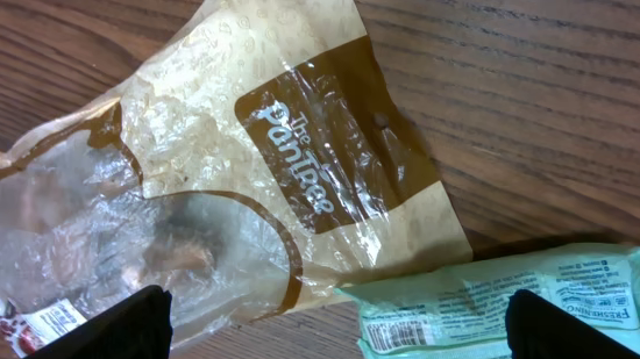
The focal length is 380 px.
> I need the offset from my fingertips to the white barcode label at pixel 393,335 along my own left/right, up/down and forward/back axes.
Right by 0.019 meters, then down by 0.060 meters, then forward by 0.046 meters.
> I need the offset from my fingertips to the green packet along my own left/right, up/down and forward/back axes.
Right by 0.036 meters, then down by 0.059 meters, then forward by 0.042 meters.
> Q: lateral offset of the printed snack bag at pixel 233,185 from the end effector's fingertips.
Left by 0.050 meters.
> How far forward, along the gripper's axis, is the printed snack bag at pixel 233,185 from the tips of the jaws?
0.074 meters.
